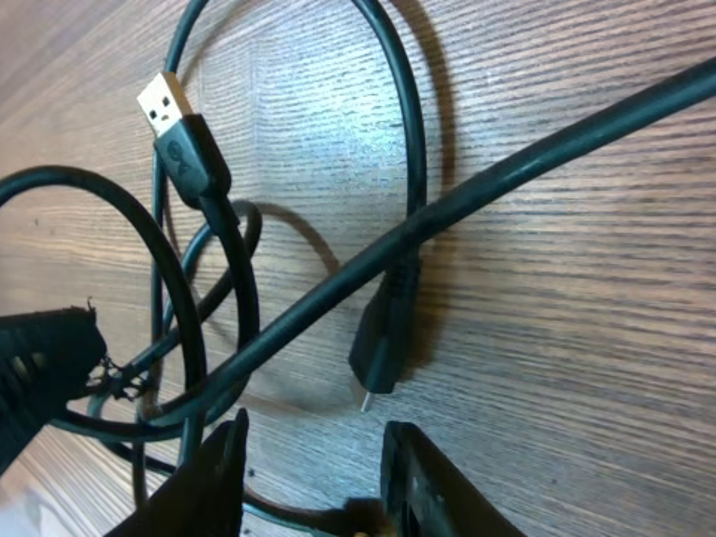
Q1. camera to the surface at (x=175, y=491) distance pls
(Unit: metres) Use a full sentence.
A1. Seen from the camera, the surface at (x=175, y=491) lies at a depth of 0.063 m.

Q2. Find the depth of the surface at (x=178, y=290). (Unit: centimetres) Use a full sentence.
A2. The camera sees the surface at (x=178, y=290) at a depth of 13.7 cm.

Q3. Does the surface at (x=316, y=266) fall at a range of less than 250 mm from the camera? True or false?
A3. True

